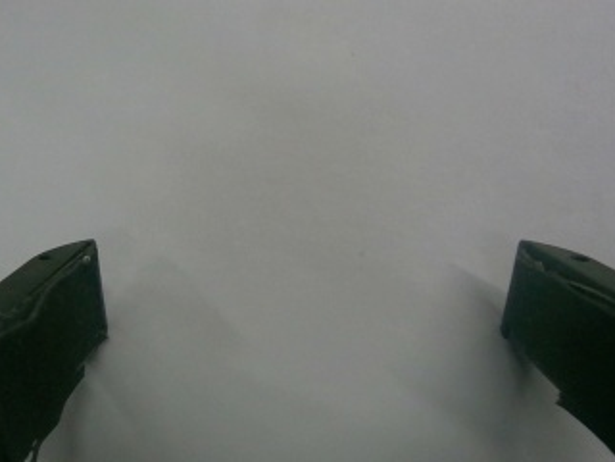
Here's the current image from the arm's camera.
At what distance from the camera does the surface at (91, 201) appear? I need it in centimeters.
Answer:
~11.6 centimeters.
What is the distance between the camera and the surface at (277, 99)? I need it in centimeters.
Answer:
~13.7 centimeters.
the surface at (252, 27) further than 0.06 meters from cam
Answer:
Yes.
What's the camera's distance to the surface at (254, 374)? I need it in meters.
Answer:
~0.101 meters.
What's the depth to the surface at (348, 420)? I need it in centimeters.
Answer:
~10.0 centimeters.
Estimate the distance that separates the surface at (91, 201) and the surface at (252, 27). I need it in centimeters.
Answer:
~8.2 centimeters.
